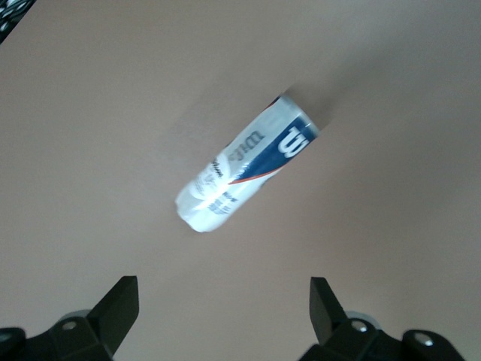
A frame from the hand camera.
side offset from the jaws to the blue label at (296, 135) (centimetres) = 7 to the right
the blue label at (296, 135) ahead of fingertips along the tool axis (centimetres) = 20
